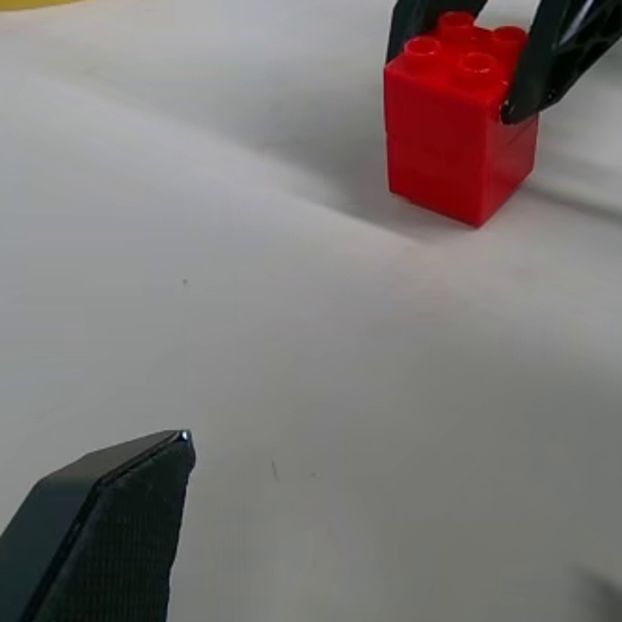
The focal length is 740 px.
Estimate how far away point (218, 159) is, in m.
0.237
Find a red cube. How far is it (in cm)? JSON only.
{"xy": [460, 161], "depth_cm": 19.1}
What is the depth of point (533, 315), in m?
0.178
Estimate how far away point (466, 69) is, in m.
0.178
